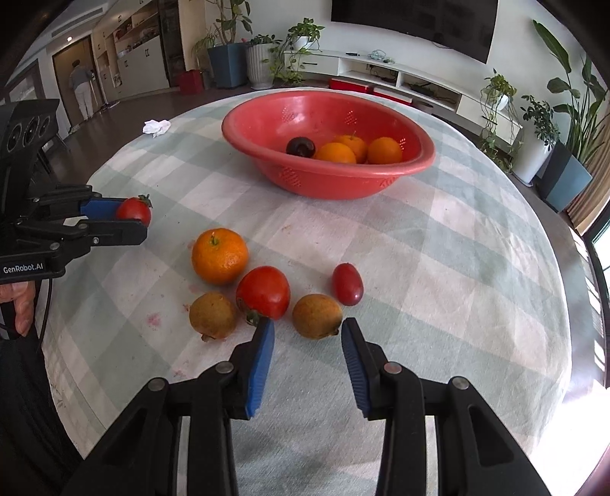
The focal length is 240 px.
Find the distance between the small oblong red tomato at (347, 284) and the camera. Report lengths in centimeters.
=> The depth is 13.9 centimeters.
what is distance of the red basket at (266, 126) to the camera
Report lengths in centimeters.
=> Close to 22.4 centimeters.
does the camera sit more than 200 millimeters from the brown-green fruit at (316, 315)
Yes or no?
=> No
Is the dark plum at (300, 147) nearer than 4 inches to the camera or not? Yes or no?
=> No
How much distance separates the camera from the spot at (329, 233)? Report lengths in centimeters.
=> The camera is 17.8 centimeters from the spot at (329, 233).
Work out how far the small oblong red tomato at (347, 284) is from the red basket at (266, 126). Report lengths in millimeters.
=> Looks like 198 millimeters.
